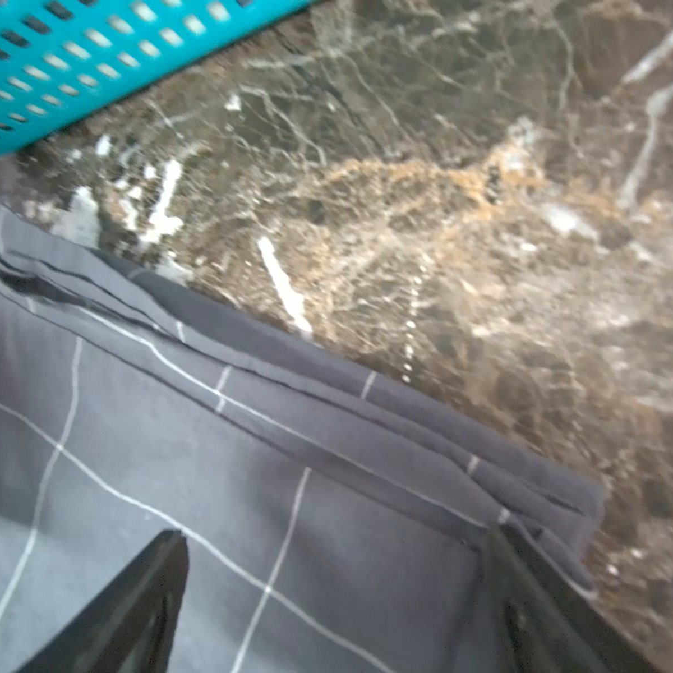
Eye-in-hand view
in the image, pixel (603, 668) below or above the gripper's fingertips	below
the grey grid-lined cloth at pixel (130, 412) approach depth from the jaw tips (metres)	0.056
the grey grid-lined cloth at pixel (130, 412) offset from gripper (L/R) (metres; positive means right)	-0.079
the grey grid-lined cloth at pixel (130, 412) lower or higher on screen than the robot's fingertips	higher
